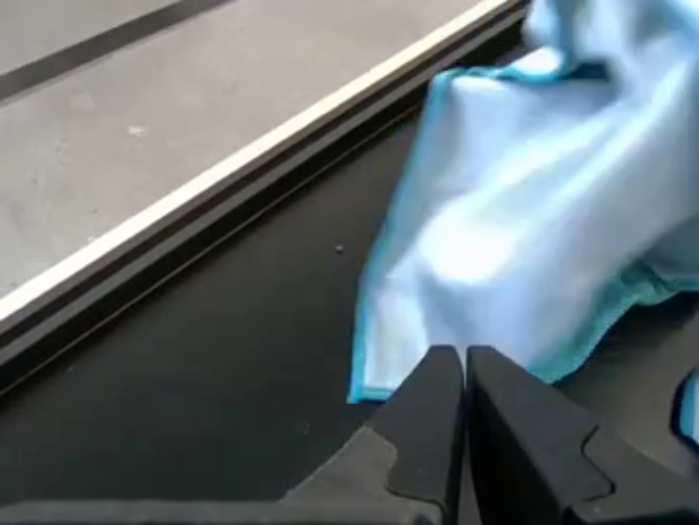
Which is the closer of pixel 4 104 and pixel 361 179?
pixel 361 179

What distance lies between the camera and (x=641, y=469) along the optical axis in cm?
6.2

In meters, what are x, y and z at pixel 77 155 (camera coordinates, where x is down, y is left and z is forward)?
(-0.231, 0.584, 1.423)

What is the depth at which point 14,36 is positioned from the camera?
5.311 feet

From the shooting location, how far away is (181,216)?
339 mm

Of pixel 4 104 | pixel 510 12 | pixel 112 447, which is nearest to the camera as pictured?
pixel 112 447

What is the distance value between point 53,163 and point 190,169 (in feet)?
0.93

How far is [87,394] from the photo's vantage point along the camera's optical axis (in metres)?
0.30

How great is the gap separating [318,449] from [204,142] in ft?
4.16

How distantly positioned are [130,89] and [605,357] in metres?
1.46

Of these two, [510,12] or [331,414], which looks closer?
[331,414]

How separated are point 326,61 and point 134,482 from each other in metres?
1.51

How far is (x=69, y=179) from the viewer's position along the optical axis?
138.7cm

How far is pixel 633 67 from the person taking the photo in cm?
23.7

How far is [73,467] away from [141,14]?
1.65 m

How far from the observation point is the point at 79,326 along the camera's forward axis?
311mm

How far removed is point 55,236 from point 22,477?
112.4 centimetres

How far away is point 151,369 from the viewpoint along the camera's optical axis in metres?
0.31

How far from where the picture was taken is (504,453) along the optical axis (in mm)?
78

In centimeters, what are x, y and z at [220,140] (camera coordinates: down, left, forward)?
(-27.9, 29.0, 147.7)

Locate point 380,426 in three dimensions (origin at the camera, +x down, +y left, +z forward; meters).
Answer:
(0.019, -0.004, 0.074)

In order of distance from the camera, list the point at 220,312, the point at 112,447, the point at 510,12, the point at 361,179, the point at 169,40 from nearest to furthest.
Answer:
1. the point at 112,447
2. the point at 220,312
3. the point at 361,179
4. the point at 510,12
5. the point at 169,40

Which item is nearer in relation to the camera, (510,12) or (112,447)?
(112,447)
